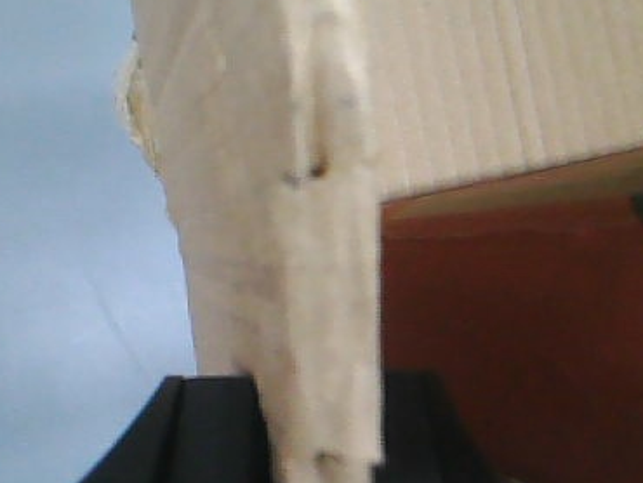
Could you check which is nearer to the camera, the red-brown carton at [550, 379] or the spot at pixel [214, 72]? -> spot at pixel [214, 72]
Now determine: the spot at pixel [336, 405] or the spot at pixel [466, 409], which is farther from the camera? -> spot at pixel [466, 409]
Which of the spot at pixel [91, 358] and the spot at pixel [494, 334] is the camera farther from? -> spot at pixel [91, 358]
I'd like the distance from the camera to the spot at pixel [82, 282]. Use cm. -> 109.7
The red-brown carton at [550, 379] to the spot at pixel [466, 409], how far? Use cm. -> 4.5
